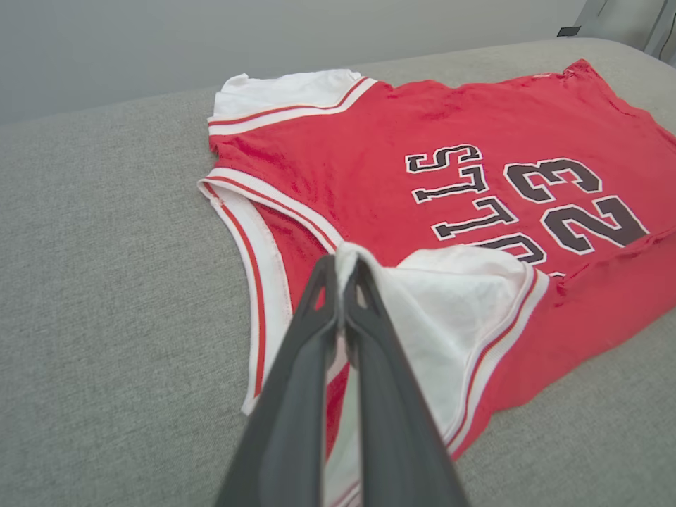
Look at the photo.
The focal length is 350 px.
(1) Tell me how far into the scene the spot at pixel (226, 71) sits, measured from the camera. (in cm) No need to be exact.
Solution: 54 centimetres.
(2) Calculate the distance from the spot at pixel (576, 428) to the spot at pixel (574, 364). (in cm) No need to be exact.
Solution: 3 centimetres.
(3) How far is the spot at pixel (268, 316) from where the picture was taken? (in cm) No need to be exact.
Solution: 19 centimetres.
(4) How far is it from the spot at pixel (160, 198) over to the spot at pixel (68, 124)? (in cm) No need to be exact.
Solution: 15 centimetres.
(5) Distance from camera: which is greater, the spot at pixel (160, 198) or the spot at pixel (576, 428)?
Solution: The spot at pixel (160, 198).
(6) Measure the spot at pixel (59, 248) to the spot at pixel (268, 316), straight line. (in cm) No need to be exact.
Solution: 14 centimetres.
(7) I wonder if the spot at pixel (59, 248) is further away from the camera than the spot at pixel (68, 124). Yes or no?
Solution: No.
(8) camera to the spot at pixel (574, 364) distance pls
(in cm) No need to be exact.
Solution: 20 centimetres.
